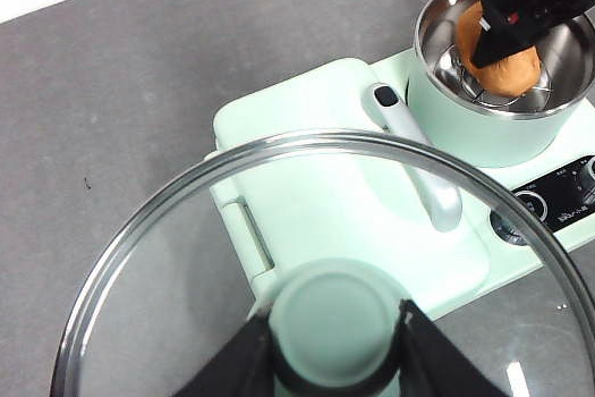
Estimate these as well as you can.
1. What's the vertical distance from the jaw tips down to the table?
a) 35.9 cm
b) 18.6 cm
a
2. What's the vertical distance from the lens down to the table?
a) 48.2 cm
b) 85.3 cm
a
